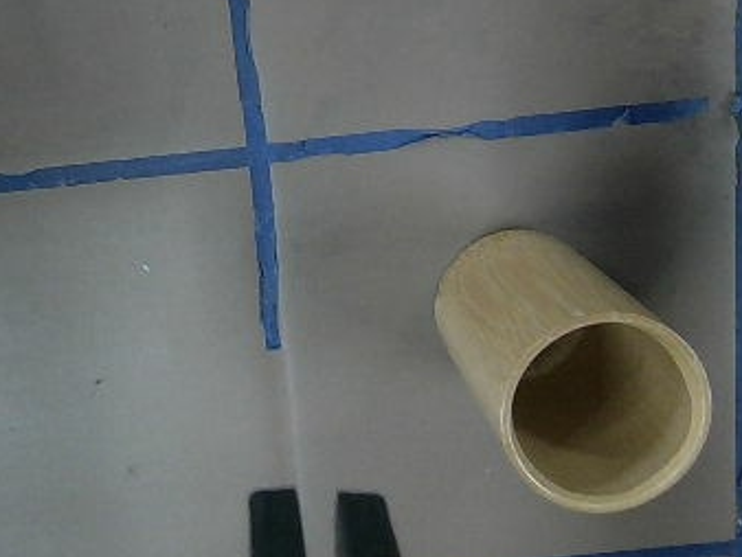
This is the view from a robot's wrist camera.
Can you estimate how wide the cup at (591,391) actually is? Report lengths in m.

0.075 m.

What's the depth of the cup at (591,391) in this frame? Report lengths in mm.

478 mm.

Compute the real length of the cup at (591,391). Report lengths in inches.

5.7 in.

